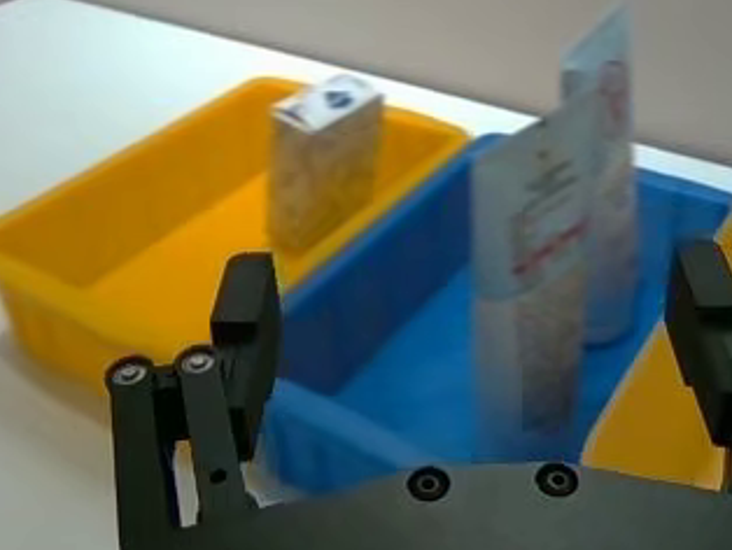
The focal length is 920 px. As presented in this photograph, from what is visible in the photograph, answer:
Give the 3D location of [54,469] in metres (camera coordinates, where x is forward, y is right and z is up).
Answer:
(0.476, -0.152, -0.094)

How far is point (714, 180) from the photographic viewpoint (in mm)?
634

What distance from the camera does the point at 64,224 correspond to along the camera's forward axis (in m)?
0.543

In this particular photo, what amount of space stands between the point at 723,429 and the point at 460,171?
0.390 m

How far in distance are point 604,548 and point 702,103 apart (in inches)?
22.92

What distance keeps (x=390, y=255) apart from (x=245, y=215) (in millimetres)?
177

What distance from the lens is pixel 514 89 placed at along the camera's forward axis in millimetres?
724

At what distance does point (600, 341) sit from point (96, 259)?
0.301 metres

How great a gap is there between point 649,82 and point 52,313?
0.433 m

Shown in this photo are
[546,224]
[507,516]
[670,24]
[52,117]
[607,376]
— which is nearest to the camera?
[507,516]

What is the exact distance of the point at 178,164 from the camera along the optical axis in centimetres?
59.7

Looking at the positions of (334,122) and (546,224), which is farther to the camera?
(334,122)

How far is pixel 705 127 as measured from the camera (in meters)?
0.641

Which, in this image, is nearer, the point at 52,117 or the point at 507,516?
the point at 507,516

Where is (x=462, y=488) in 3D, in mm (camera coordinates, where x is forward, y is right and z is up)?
(120, 13, -27)

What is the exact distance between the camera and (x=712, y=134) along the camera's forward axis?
64.0cm

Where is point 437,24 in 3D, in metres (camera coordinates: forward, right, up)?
(0.733, 0.058, 0.206)

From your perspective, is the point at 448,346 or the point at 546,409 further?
the point at 448,346

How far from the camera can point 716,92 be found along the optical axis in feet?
2.032

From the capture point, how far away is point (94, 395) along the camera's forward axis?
51.3 centimetres

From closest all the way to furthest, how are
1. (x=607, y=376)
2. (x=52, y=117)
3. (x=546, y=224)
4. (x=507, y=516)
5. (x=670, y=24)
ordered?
(x=507, y=516) < (x=546, y=224) < (x=607, y=376) < (x=670, y=24) < (x=52, y=117)

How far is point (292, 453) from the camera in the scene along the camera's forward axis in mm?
406

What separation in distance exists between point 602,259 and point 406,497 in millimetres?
342
